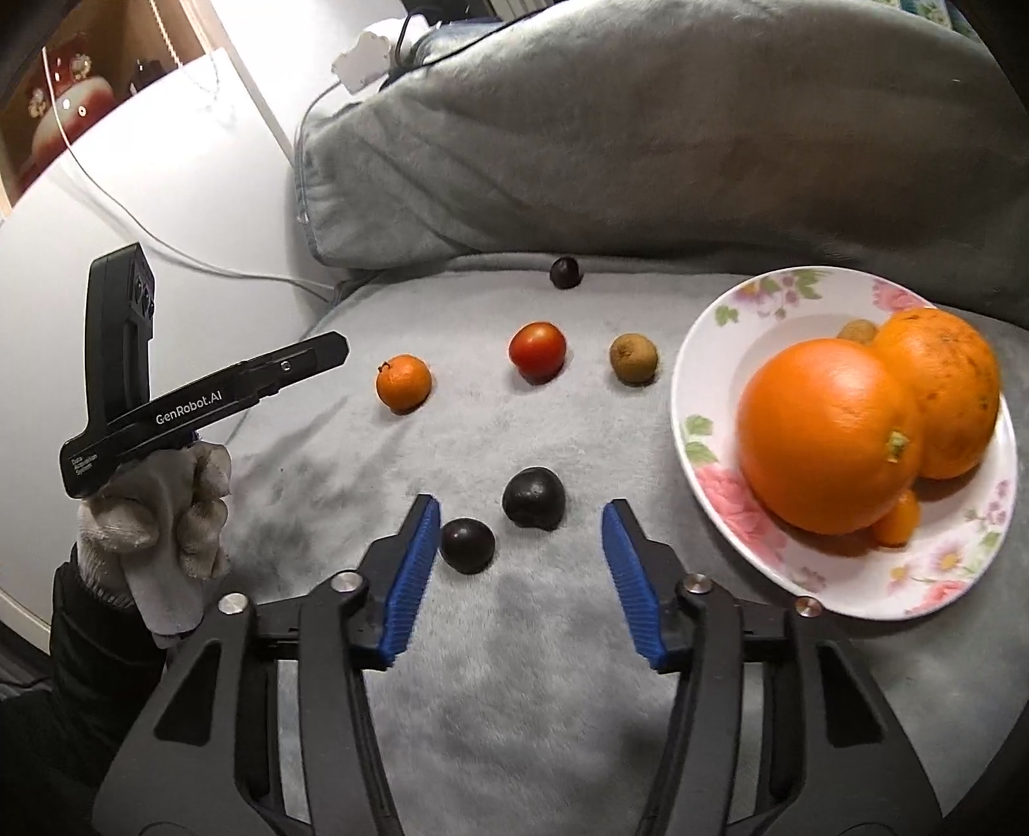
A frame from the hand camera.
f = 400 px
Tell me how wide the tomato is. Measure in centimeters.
3.3 cm.
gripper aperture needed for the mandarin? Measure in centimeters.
3.8 cm.
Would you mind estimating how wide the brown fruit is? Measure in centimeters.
2.6 cm.
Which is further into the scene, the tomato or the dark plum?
The dark plum.
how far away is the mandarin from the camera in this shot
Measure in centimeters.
24.5 cm.
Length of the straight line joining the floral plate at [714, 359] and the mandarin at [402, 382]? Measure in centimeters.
18.2 cm.
